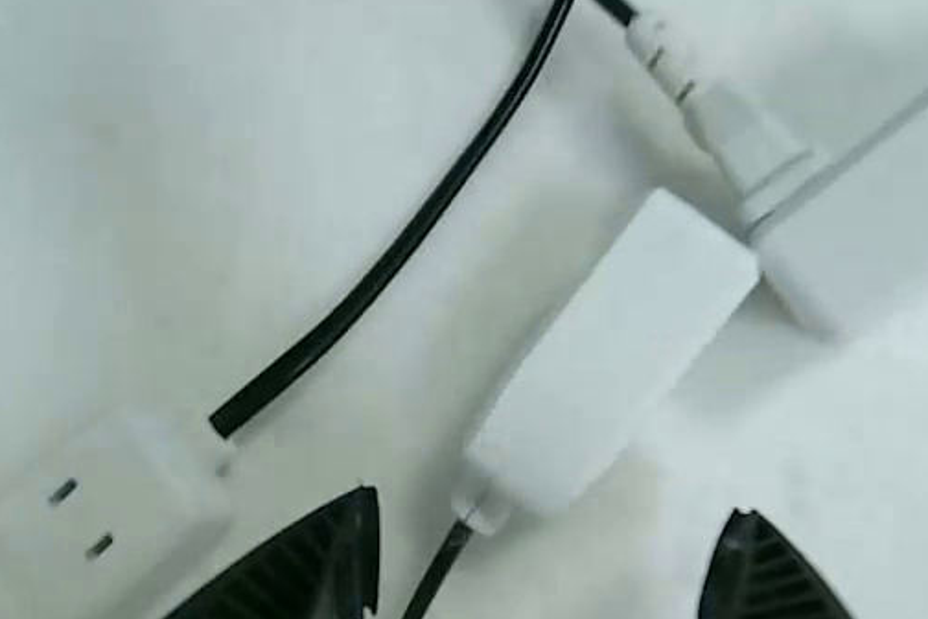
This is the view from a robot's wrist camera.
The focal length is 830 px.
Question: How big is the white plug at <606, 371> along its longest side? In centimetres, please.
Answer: About 5.2 cm.

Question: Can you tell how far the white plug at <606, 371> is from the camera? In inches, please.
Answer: About 4.9 in.

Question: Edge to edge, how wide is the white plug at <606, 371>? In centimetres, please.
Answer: About 2.0 cm.

